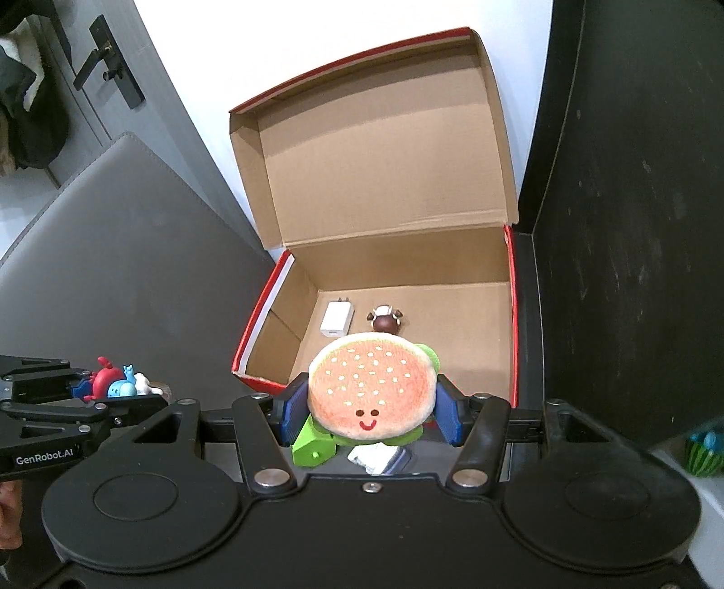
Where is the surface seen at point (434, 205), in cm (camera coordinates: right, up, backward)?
(7.2, 10.8, -37.9)

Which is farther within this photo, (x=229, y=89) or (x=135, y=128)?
(x=135, y=128)

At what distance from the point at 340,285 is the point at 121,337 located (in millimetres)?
332

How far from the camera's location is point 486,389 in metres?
0.369

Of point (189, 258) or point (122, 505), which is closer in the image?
point (122, 505)

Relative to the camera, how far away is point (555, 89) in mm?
280

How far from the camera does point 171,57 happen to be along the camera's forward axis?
354 mm

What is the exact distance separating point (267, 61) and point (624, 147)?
16.49 inches

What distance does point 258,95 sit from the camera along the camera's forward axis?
1.144 ft

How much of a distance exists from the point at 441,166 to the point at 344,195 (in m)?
0.129

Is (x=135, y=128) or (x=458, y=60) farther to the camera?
(x=135, y=128)

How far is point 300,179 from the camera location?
1.414ft

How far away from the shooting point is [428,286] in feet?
1.587

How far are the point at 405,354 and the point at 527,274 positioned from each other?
0.366 metres

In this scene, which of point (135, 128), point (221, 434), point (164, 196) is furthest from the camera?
point (135, 128)

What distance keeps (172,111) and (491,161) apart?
0.507 m

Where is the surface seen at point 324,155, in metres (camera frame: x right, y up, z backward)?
(-0.060, 0.183, -0.403)

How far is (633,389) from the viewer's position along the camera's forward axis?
0.170 metres

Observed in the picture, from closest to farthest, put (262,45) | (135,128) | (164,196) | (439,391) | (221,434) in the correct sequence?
(221,434) < (439,391) < (262,45) < (164,196) < (135,128)

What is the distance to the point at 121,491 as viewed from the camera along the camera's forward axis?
42 mm

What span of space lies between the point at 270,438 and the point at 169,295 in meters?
0.381

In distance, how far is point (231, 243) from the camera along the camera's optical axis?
1.532 ft

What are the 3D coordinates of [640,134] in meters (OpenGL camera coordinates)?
(0.195, 0.119, -0.165)
